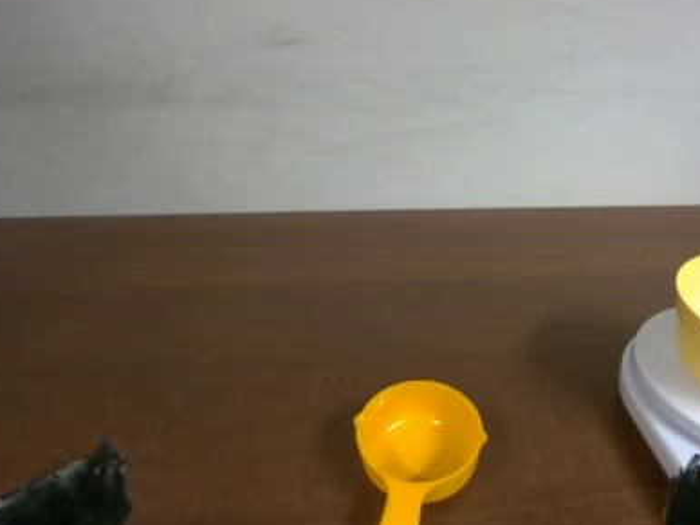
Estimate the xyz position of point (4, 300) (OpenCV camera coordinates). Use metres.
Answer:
(-0.272, 0.031, 0.489)

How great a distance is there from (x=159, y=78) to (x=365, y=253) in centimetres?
25.4

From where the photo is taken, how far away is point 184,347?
42.3cm

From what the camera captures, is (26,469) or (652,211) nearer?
(26,469)

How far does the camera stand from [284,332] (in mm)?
434

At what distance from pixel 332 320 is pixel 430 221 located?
0.204m

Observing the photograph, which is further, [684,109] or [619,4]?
[684,109]

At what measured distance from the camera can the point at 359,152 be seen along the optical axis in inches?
23.79

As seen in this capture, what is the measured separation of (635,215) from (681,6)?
20.7 cm

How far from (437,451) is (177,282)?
28.7 cm

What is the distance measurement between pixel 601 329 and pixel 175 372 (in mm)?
306

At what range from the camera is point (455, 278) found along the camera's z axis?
1.628 feet

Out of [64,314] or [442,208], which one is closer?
[64,314]

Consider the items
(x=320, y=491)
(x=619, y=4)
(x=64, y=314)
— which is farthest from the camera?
(x=619, y=4)

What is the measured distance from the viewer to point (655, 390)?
311mm

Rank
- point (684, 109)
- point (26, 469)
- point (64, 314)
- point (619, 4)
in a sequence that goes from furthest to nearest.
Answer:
point (684, 109) > point (619, 4) > point (64, 314) > point (26, 469)

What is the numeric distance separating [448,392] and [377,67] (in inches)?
14.10

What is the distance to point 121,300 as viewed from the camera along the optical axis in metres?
0.483

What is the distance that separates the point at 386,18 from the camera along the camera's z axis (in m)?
0.545

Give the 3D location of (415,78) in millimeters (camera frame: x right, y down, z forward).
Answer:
(65, -178, 570)

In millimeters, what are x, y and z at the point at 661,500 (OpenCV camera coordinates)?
(162, 124, 285)

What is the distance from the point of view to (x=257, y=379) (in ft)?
1.276

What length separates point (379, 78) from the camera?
0.570 metres
